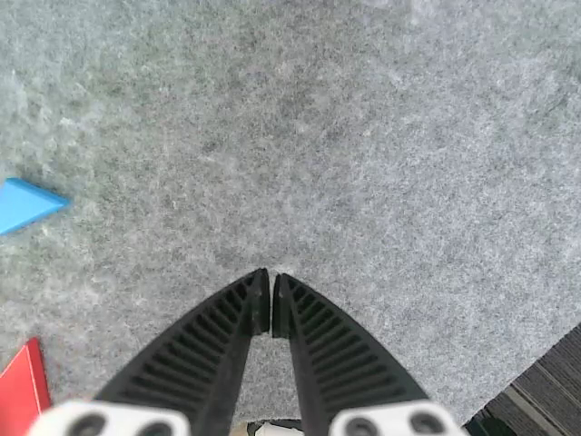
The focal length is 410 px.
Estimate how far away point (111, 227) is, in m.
0.221
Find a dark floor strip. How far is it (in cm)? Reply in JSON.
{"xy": [545, 391], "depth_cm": 96.3}
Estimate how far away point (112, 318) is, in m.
0.228
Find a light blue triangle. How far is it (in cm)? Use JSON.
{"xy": [23, 204], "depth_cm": 21.1}
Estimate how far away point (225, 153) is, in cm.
21.5
